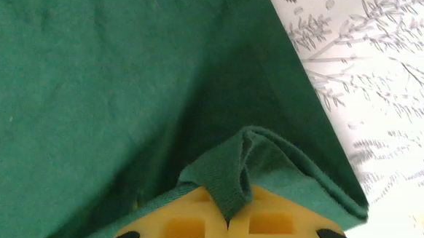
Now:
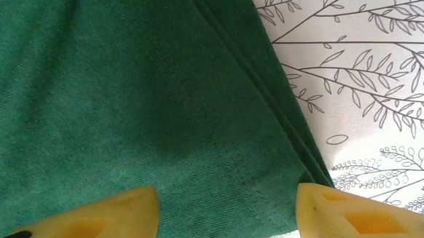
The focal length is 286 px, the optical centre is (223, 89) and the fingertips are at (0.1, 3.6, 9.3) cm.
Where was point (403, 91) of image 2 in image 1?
[399, 89]
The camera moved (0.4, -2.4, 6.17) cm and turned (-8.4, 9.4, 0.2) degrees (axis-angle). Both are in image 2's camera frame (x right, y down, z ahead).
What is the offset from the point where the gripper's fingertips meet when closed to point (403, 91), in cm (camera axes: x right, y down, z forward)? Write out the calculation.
In image 1: (399, 89)
Lens distortion: small
Corrected for the turn = (399, 89) rotated by (8.4, -9.4, -0.2) degrees = (341, 48)
Disparity in x = 341 − 403 = -62 px
Pixels from centre = 341 − 223 = 118 px
Depth = (focal length × move right − pixels from centre × move ahead) ÷ disparity = (286 × 0.4 − 118 × 6.17) ÷ (-62) = (114.4 − 728.06) ÷ (-62) = -613.66 ÷ (-62) = 9.9 cm
Right of the camera = (x − centre x) × depth ÷ focal length = (403 − 223) × 9.9 ÷ 286 = 6.2 cm
Down from the camera = (y − centre y) × depth ÷ focal length = (91 − 89) × 9.9 ÷ 286 = 0.1 cm
From the fingertips = (right, down, depth) − fingertips = (6.2, 0.1, 9.9) − (0.1, 3.6, 9.3) = (6.1, -3.5, 0.6) cm
Would closing now pinch that exact spot? no
